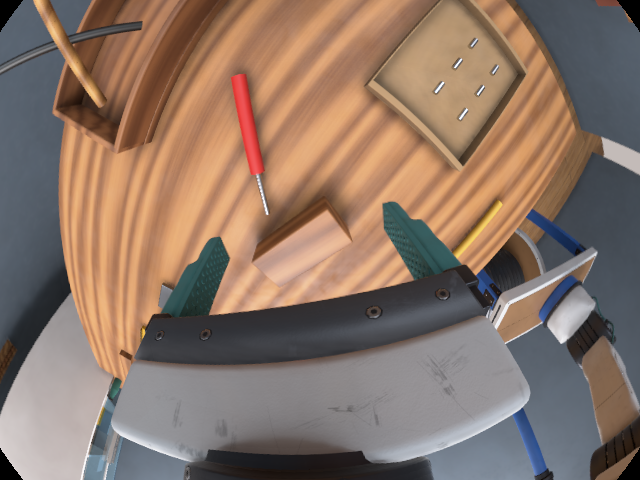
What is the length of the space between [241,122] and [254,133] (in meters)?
0.022

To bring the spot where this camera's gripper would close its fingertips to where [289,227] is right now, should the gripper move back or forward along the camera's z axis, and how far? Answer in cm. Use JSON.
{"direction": "forward", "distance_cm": 15.7}

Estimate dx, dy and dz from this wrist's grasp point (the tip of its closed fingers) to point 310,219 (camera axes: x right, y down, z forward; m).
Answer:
(0.001, -0.020, 0.131)

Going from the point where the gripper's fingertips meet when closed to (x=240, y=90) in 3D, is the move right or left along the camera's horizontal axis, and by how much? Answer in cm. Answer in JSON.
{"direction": "left", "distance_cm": 8.1}

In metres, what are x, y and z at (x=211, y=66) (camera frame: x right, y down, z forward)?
(-0.138, -0.221, 0.212)

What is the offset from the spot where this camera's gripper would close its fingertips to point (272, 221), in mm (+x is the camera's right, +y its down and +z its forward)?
(-57, -22, 181)

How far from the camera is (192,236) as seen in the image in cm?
33.6

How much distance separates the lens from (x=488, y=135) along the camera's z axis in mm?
272

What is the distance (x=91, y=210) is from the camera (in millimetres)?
288

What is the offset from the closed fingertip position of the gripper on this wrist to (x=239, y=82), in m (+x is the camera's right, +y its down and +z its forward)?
(-0.082, -0.179, 0.062)

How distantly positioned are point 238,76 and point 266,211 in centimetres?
18.3

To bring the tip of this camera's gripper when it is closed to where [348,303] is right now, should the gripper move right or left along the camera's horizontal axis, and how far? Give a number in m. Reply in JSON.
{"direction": "right", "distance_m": 0.021}

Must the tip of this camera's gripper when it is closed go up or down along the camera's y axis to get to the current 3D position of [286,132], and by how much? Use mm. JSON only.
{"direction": "up", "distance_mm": 131}

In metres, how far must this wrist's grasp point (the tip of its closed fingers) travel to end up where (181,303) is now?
0.087

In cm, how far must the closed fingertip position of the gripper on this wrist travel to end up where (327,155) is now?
17.4

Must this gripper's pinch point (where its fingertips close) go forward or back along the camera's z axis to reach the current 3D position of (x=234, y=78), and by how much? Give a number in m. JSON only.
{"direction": "forward", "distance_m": 0.059}

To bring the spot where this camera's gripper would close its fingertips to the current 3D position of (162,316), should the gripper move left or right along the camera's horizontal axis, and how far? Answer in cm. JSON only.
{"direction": "left", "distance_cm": 5.8}

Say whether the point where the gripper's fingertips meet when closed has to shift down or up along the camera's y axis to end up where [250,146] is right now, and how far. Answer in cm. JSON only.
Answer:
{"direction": "up", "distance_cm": 10.9}

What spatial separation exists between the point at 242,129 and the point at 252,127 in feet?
0.041

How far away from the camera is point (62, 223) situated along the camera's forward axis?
0.289m
